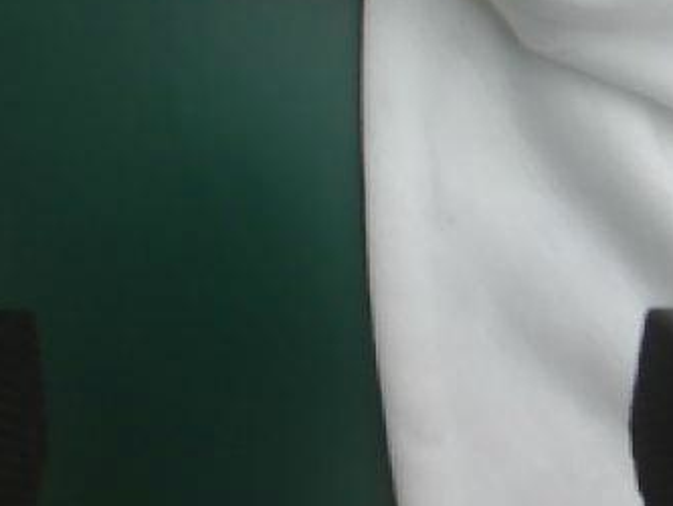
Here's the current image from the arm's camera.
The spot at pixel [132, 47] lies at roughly 18 cm from the camera.
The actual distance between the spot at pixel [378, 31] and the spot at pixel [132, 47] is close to 5 cm.
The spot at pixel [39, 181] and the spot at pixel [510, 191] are 8 cm apart.
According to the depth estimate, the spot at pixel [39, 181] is 18 cm from the camera.
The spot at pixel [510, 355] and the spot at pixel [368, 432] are 3 cm apart.
